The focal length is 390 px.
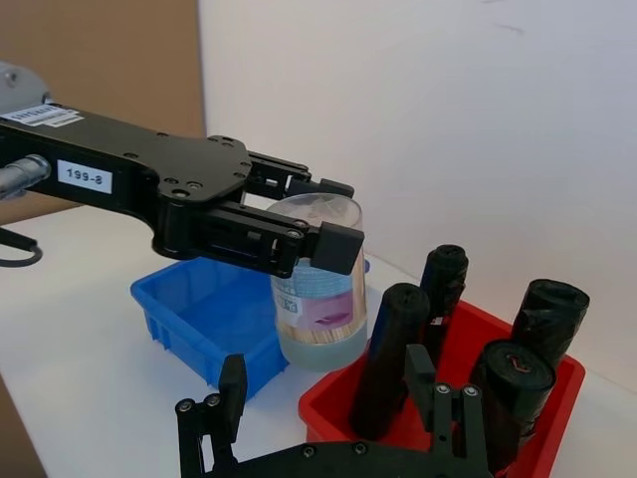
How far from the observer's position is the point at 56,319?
47.4cm

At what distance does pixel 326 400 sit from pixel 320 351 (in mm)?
175

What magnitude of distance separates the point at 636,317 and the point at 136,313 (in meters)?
0.579

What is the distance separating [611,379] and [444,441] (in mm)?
474

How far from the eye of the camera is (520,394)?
0.240m

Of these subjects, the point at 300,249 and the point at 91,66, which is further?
the point at 91,66

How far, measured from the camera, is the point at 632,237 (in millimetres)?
403

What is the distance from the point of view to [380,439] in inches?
14.66

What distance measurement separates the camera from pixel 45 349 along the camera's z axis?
43.6cm

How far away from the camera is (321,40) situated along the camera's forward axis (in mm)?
580

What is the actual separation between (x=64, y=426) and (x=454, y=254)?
0.400 meters

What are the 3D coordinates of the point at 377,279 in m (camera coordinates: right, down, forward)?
(0.094, 0.061, 0.603)

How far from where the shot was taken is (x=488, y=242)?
51.1cm

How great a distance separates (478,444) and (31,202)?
2.557 ft

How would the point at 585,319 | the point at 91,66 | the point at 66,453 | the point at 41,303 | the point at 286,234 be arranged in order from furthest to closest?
the point at 91,66 → the point at 41,303 → the point at 585,319 → the point at 66,453 → the point at 286,234

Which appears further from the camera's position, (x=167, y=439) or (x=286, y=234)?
(x=167, y=439)

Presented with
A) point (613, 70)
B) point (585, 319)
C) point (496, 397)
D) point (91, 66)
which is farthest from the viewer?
point (91, 66)

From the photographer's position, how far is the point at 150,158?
0.155m

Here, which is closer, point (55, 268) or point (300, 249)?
point (300, 249)

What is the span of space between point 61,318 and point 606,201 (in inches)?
25.04

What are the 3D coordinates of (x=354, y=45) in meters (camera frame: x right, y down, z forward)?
(0.053, -0.272, 0.546)

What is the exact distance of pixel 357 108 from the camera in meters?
0.579

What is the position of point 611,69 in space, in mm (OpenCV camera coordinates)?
(282, -163, 372)
